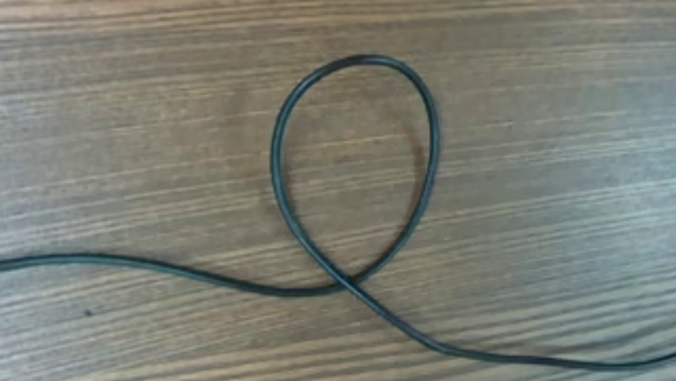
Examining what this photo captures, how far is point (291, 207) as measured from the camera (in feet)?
0.866

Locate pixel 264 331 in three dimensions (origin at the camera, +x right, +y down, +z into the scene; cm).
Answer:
(-2.7, 5.3, 25.9)

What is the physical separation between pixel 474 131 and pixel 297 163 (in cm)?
7.5

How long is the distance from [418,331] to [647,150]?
136mm

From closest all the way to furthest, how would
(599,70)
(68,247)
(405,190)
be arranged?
(68,247), (405,190), (599,70)

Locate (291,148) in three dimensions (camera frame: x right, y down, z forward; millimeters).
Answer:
(-17, -16, 265)

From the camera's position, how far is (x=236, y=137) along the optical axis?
261mm

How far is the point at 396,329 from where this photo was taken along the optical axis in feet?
0.887

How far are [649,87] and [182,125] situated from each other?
0.671 feet

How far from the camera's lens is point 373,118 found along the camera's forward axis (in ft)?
0.895

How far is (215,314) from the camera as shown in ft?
0.841

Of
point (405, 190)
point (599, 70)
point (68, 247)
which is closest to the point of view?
point (68, 247)

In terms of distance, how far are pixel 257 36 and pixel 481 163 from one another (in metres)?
0.101

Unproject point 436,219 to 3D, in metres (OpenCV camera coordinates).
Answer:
(0.041, 0.012, 0.276)

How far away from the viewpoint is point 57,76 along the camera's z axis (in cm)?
25.0

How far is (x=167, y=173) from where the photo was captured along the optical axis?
0.256 m

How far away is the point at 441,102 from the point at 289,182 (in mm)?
70

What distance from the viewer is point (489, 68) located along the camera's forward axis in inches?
11.20

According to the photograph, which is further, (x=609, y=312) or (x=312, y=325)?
(x=609, y=312)

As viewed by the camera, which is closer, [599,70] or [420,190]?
[420,190]

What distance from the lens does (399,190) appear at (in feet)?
0.897

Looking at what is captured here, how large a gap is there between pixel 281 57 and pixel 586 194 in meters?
0.142

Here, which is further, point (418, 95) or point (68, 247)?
point (418, 95)
